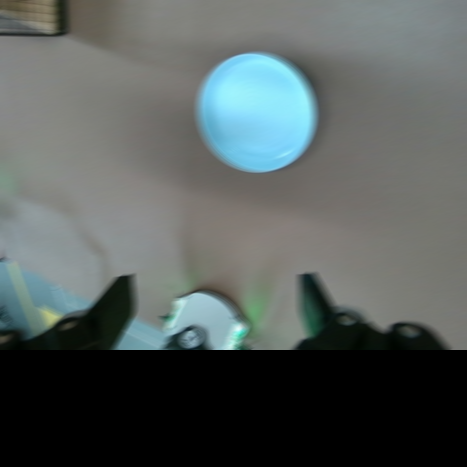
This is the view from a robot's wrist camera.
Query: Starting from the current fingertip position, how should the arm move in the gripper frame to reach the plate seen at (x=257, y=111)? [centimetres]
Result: 4.8 cm to the right, 12.7 cm up and 29.7 cm forward from the fingertips.
